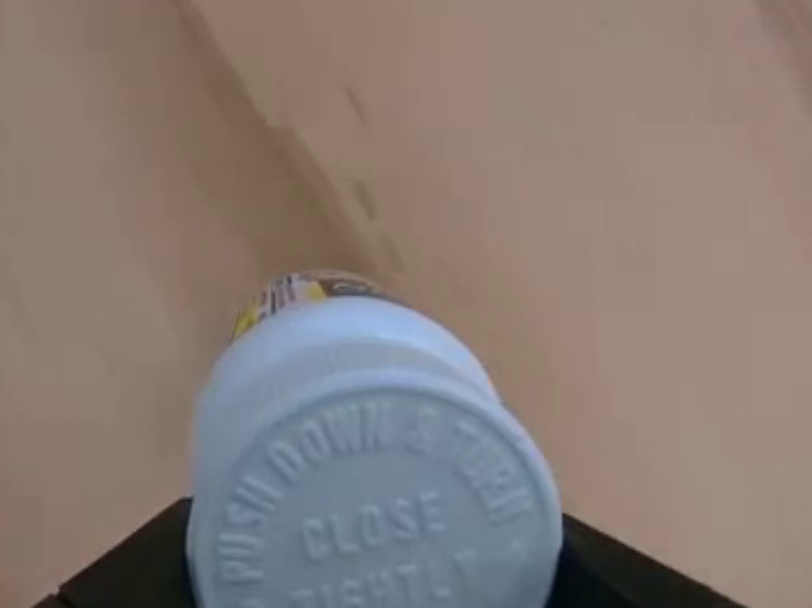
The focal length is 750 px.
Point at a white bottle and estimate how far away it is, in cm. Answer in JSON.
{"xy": [373, 544], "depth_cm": 8.6}
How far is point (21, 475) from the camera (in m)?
0.197
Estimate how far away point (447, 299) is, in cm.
18.7
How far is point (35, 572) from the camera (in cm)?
20.0
